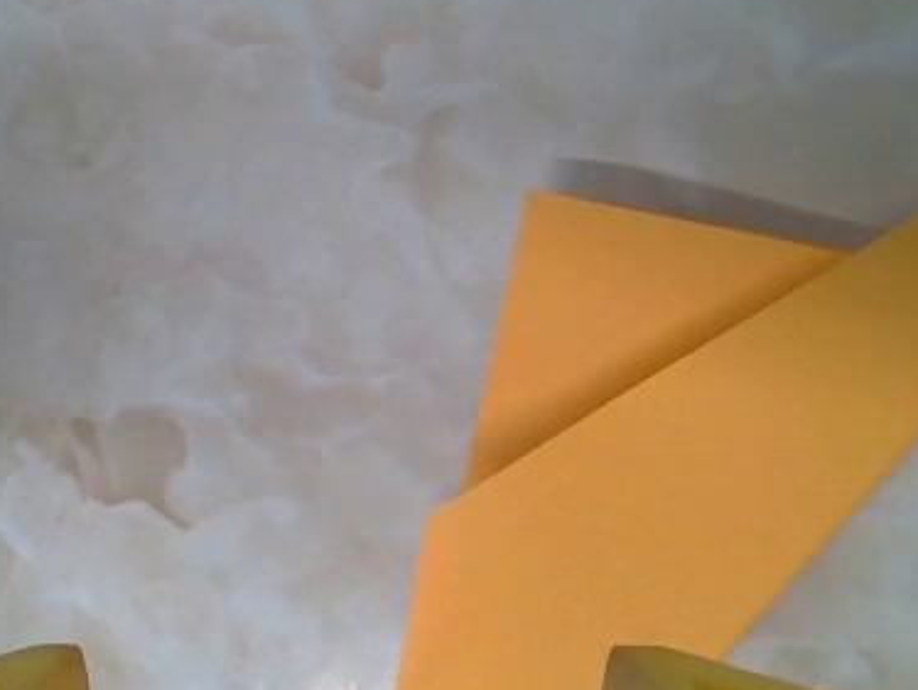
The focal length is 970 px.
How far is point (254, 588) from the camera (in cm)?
21.9
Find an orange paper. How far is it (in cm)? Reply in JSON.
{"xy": [661, 521], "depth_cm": 15.9}
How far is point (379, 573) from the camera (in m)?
0.201
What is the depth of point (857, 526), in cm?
15.3
